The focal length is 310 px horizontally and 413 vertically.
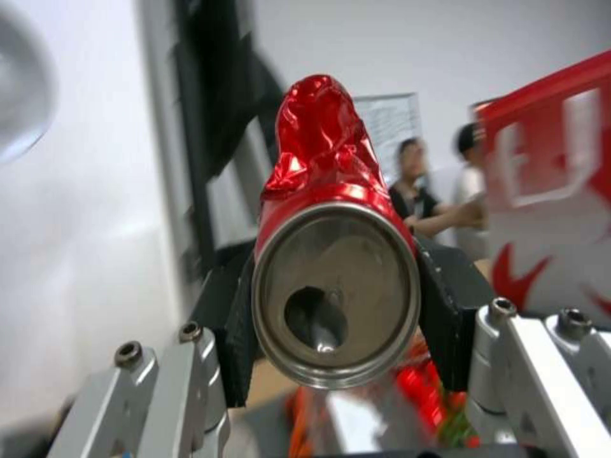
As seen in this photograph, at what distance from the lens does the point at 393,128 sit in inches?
115.27

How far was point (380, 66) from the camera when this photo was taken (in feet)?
9.49

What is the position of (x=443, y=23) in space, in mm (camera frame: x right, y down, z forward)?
(1399, -1570, 3062)

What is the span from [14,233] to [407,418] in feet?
2.21

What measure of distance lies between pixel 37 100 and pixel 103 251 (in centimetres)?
23.9

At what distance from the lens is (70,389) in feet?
1.89

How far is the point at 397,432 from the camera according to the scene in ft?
0.98

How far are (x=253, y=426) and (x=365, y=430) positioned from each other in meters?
0.18

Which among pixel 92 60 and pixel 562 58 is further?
pixel 562 58

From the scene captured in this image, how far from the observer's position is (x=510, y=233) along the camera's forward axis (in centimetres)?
53.2

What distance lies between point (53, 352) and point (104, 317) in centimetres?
11.7

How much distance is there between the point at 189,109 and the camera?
762 mm

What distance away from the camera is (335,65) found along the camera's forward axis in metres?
2.78

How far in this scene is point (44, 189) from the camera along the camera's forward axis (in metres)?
0.56

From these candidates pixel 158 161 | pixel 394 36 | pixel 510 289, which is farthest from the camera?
pixel 394 36

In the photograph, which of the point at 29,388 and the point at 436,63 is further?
the point at 436,63

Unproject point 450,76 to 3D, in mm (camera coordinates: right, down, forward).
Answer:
(1462, -1179, 3069)
